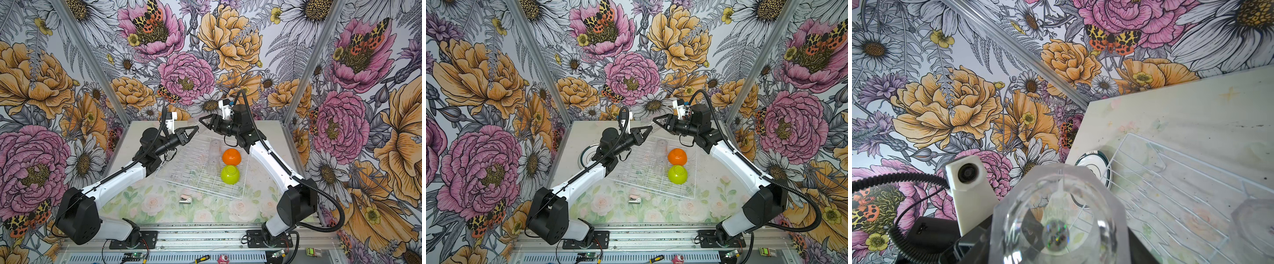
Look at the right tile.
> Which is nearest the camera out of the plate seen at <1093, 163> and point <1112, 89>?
plate seen at <1093, 163>
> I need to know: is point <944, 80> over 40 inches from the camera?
no
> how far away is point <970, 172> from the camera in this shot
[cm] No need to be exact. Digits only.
17
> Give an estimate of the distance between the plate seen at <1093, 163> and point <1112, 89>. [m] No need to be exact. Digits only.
0.32
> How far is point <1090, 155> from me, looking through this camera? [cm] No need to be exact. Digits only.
57
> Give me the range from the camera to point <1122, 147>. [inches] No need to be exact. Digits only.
20
